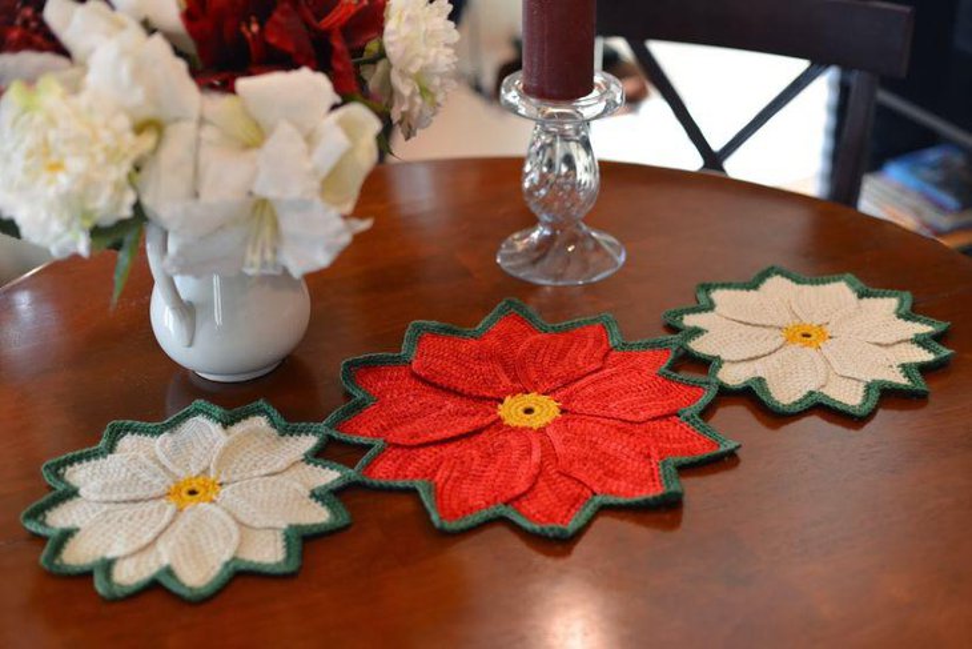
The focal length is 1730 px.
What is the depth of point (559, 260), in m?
1.580
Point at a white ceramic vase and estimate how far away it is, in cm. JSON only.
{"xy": [225, 319], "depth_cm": 138.0}
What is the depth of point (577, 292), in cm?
154.3
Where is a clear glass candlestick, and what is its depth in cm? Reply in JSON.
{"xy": [561, 189], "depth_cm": 155.4}
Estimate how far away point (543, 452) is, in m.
1.322
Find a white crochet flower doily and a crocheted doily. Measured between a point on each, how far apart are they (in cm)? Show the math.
White crochet flower doily: pixel (189, 501), depth ≈ 128.1 cm
Crocheted doily: pixel (525, 421), depth ≈ 135.6 cm
Difference across the image ≈ 25.7 cm
Depth difference = 135.6 - 128.1 = 7.5 cm
Total distance = √(difference across the image² + depth difference²) = √(25.7² + 7.5²) = 26.8 cm
